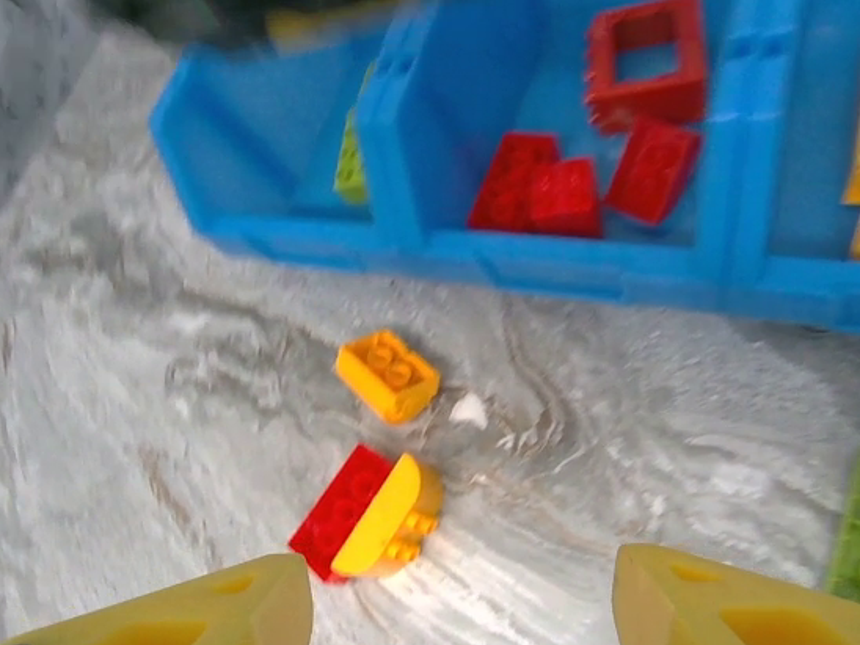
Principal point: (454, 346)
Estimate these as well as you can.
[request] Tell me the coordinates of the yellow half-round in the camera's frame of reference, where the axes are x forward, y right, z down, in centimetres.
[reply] (28.6, -2.9, 8.1)
